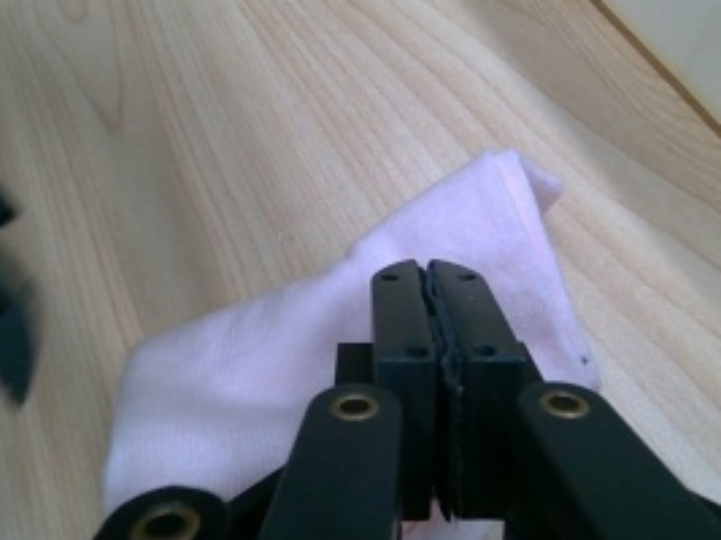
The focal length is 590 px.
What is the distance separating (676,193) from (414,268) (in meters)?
0.102

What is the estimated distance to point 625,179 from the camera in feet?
0.513

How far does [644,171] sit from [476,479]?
0.124 meters

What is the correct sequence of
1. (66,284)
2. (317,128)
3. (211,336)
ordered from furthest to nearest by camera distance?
(317,128)
(66,284)
(211,336)

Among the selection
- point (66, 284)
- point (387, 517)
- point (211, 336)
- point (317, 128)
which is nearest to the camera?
point (387, 517)

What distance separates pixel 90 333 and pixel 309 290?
59 millimetres

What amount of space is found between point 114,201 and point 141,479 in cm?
8.3

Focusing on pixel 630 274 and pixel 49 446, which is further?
pixel 630 274

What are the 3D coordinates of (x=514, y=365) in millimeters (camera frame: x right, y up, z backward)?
(16, -10, -62)

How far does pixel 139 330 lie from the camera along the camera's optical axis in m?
0.132

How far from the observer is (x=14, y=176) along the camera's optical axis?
0.153 metres

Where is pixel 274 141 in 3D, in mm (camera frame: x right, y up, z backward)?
(-23, 35, -161)

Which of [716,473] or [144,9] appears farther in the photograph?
[144,9]

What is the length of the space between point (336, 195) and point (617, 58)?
10.2 centimetres

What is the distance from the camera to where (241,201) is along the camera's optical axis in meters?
0.150

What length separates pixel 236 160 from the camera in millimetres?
157

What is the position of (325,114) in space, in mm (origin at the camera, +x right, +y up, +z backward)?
(-10, 44, -166)

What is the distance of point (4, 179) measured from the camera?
15.2 centimetres

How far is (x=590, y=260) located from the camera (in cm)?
14.3

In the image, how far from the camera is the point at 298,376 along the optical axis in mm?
95

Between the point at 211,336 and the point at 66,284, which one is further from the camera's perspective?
the point at 66,284

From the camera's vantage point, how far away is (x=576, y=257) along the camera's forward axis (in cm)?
14.4

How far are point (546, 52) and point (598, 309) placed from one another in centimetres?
8.9
